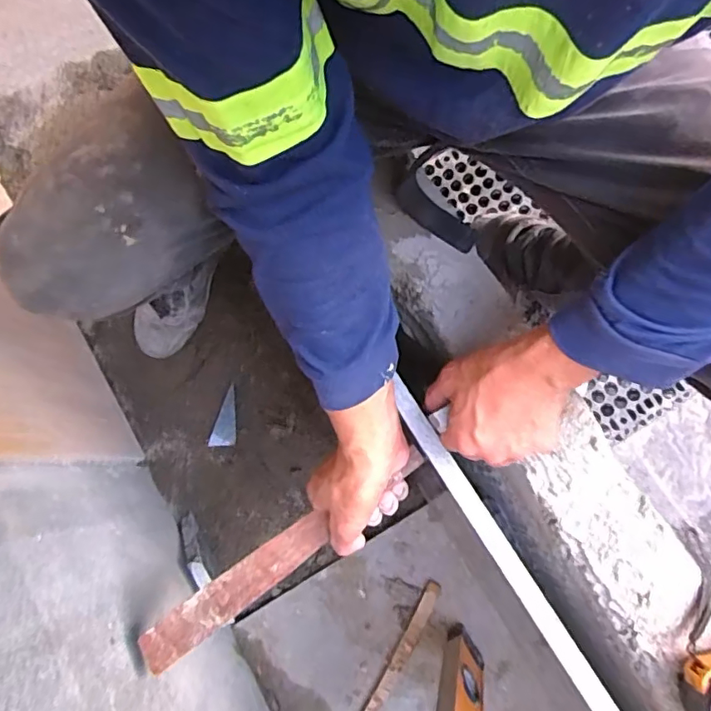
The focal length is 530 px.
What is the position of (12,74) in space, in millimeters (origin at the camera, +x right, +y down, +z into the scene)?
(-591, -485, 897)

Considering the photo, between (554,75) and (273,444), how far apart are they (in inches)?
28.51

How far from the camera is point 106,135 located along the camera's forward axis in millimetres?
349

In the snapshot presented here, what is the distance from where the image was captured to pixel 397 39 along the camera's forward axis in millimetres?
333

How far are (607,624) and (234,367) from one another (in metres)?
0.617

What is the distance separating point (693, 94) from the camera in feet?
1.178

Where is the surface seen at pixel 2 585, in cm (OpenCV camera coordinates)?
(-27.3, 17.8, 41.1)

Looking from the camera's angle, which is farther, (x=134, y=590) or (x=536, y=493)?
(x=134, y=590)

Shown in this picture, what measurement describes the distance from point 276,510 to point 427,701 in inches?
14.03

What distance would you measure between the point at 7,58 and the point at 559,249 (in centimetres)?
93.6

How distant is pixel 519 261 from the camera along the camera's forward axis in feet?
2.085

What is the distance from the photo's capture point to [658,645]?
0.472m

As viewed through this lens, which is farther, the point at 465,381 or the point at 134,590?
the point at 134,590

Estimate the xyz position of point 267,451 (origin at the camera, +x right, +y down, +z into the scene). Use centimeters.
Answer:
(-14.5, 15.8, 87.6)

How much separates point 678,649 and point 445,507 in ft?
1.282

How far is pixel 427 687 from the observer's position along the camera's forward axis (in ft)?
2.616

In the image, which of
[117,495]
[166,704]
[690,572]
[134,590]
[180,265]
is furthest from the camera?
[117,495]

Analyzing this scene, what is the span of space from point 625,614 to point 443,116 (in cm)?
44.5

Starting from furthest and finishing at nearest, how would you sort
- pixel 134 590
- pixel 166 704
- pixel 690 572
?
1. pixel 134 590
2. pixel 166 704
3. pixel 690 572

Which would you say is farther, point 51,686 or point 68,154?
point 51,686

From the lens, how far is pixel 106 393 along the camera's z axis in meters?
0.824

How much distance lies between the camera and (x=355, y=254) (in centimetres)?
36.6

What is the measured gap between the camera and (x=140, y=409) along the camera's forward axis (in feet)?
2.857
